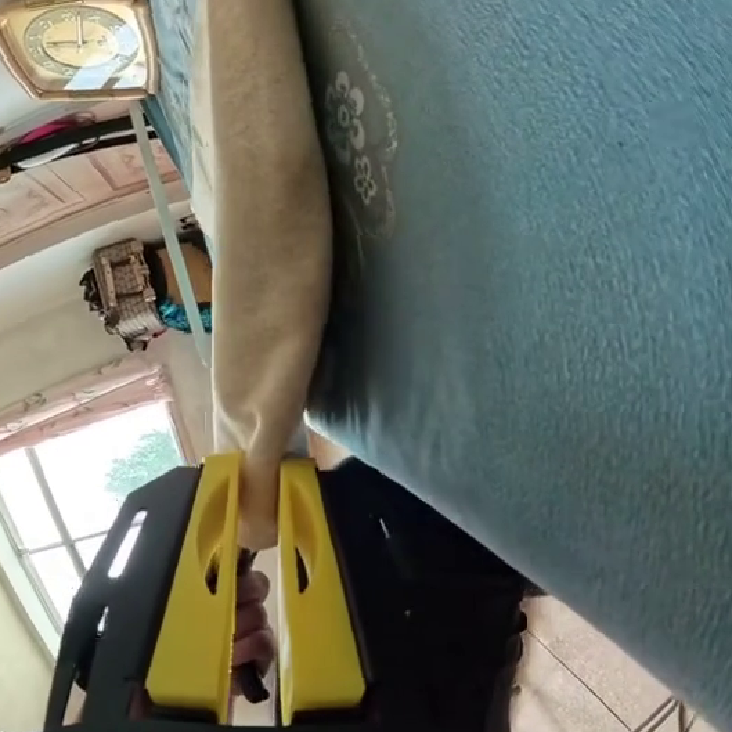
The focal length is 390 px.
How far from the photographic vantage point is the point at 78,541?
9.969ft

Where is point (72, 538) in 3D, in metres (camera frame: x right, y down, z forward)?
(-3.068, 1.723, 2.998)

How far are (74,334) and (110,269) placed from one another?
3.904 feet

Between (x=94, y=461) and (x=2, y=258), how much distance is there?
226.3 centimetres

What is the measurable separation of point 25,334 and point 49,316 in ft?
0.966

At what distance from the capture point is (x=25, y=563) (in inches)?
109.63

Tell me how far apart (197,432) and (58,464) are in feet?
5.053

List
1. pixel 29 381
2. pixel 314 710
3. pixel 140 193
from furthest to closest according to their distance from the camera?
pixel 29 381 → pixel 140 193 → pixel 314 710

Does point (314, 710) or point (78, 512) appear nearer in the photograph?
point (314, 710)

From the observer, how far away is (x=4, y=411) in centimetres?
256.4

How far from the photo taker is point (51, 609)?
2883 millimetres

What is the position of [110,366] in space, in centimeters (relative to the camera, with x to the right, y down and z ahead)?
(-216.9, -9.8, 288.3)

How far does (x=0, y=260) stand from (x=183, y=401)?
1969 millimetres

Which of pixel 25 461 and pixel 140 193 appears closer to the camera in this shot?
pixel 140 193

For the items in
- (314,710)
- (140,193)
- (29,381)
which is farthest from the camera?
(29,381)

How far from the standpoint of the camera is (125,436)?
3.158 metres

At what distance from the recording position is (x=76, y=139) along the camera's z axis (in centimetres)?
97.6

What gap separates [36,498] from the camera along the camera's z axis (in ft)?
9.393

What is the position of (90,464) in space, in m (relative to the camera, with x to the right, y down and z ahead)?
(-2.673, 0.860, 3.058)

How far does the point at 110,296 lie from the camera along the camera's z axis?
213.1 cm

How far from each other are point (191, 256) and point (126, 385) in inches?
54.55

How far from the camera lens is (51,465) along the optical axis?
2909 millimetres
